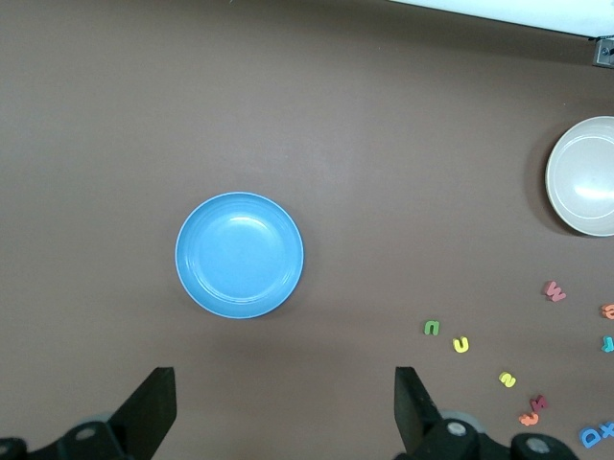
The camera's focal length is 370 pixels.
Horizontally, the blue plate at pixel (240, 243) is offset from the gripper to the left.
